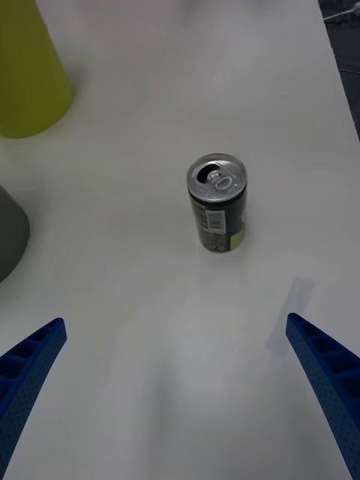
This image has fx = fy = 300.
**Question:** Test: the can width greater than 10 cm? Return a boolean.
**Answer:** False

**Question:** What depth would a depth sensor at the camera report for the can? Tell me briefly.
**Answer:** 24.3 cm, roughly.

